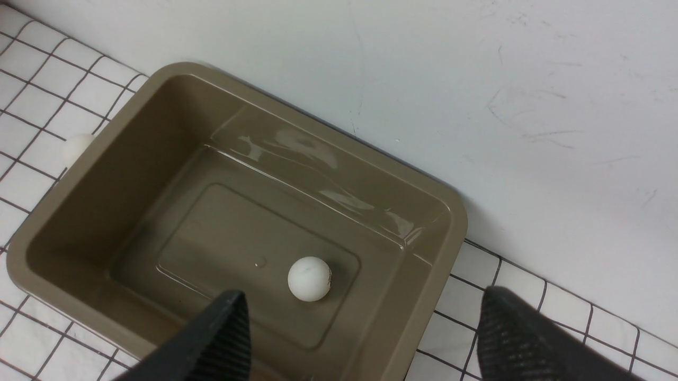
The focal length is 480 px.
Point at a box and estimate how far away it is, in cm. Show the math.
Position in the image: (105, 174)
Edge pixels: (75, 163), (423, 333)
Apparent span = √((423 - 75)² + (333 - 163)²) = 387 px
Real span ≈ 30.6 cm
Depth = focal length · real span / apparent span = 480 · 30.6 / 387 = 38.0 cm
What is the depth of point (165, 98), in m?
0.430
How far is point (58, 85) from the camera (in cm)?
52.9
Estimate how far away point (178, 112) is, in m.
0.453
